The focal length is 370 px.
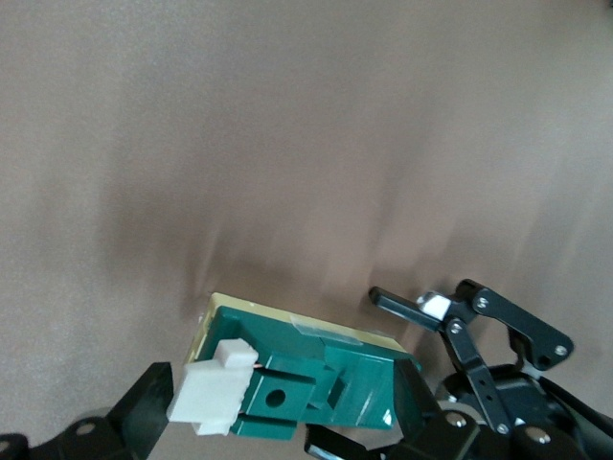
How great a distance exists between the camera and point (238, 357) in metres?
0.145

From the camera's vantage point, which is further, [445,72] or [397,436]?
[397,436]

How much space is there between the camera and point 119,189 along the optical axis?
156mm

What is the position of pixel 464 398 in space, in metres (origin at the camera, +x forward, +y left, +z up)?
(0.193, -0.081, -0.087)

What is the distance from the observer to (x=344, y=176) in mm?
191

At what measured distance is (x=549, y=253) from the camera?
0.261 m

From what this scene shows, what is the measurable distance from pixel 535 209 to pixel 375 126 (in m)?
0.135

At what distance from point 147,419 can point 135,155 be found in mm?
102

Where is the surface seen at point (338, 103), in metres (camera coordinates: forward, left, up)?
(0.180, -0.015, 0.063)

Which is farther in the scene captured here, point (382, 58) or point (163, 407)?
point (382, 58)

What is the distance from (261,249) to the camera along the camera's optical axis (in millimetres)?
185

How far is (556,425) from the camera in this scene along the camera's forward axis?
187 millimetres

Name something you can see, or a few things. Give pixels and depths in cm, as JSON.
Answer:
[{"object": "switch", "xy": [315, 379], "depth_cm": 16.3}]

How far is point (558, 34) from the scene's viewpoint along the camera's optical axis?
0.217 m

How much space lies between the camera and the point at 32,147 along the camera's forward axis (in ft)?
0.465

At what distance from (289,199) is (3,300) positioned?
128mm

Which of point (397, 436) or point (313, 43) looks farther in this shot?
point (397, 436)

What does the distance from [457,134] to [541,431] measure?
0.521 feet
